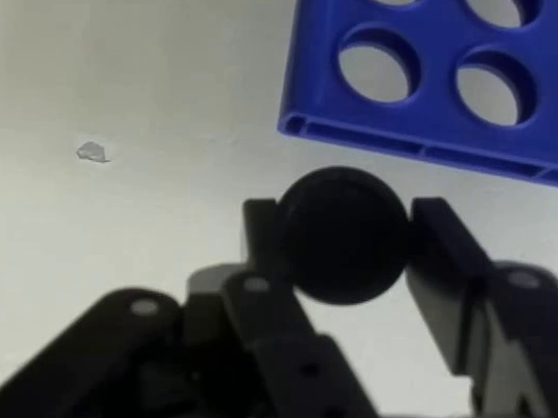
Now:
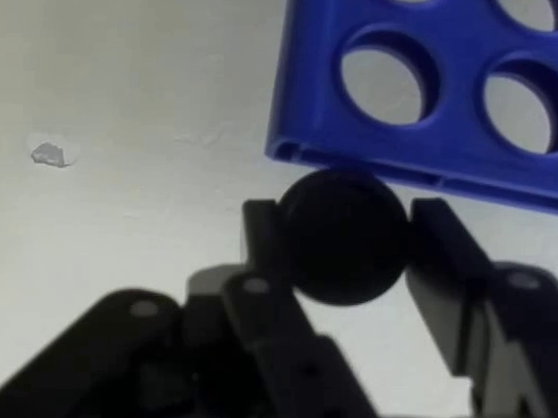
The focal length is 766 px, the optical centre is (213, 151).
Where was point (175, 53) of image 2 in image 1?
[200, 64]
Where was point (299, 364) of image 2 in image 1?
on the gripper
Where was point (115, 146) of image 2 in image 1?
[149, 144]
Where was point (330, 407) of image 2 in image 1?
on the gripper
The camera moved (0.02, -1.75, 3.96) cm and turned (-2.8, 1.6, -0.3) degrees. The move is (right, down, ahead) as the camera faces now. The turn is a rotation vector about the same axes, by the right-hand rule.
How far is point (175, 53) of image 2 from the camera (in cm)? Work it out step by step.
In image 1: (200, 64)
Lens distortion: small
Without the rotation = (200, 64) rotated by (2.8, -1.6, 0.3) degrees = (179, 26)
Shift in y = 26 − 53 = -27 px
Pixels from centre = 26 − 151 = -125 px
Depth = (focal length × move down − pixels from centre × move ahead) / shift = (766 × (-1.75) − (-125) × 3.96) / (-27) = (-1340.5 − (-495)) / (-27) = -845.5 / (-27) = 31.3 cm
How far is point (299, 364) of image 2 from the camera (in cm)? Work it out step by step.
In image 1: it moves with the camera, so can't triangulate
Estimated depth ≈ 9.8 cm
